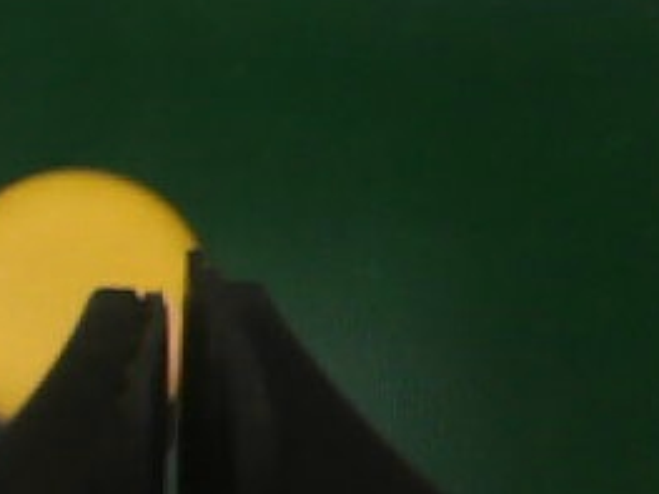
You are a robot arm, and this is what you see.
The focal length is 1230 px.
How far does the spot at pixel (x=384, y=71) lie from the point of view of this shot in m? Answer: 0.270
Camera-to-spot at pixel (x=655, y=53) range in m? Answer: 0.282
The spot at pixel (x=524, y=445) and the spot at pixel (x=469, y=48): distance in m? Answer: 0.084
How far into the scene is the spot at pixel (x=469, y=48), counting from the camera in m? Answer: 0.274
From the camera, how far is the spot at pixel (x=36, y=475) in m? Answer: 0.084
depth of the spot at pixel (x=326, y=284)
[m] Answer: 0.255
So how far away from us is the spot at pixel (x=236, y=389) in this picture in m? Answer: 0.100
